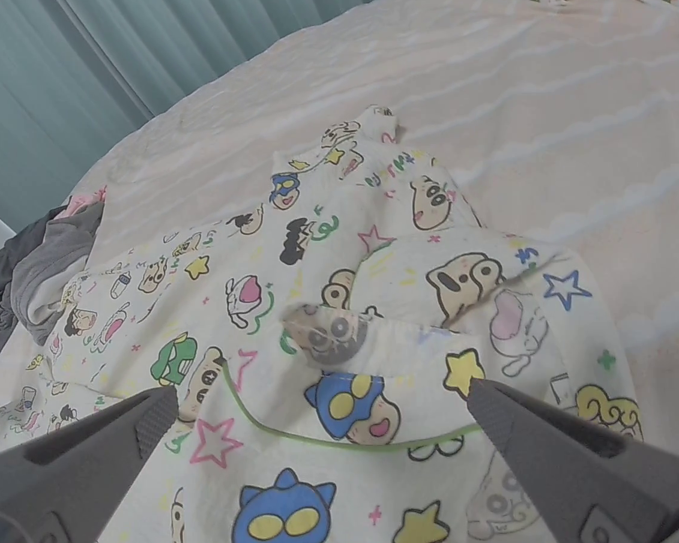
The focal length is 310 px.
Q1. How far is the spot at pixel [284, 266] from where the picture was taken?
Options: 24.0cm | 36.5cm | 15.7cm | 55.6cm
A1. 24.0cm

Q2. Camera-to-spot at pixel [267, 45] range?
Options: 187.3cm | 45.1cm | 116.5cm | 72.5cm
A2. 116.5cm

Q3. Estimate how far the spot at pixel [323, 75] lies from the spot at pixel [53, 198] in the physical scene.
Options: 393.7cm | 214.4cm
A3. 214.4cm

